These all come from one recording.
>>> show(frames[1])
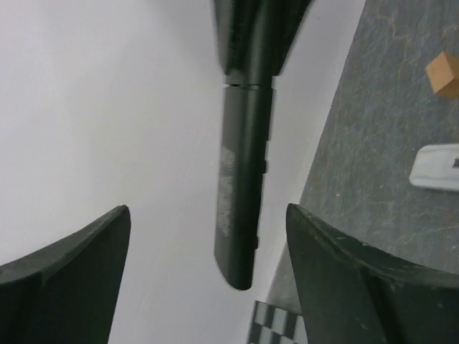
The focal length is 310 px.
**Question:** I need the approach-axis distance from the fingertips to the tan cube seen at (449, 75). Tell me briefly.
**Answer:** That'd be 22 cm.

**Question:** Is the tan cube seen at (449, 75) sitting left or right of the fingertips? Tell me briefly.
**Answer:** Hmm, right.

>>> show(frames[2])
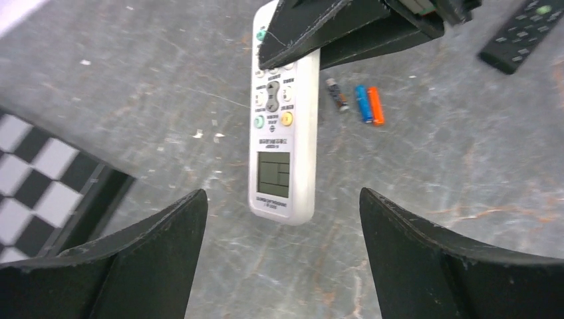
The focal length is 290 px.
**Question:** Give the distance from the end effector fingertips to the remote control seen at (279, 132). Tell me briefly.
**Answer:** About 4 cm from the remote control seen at (279, 132).

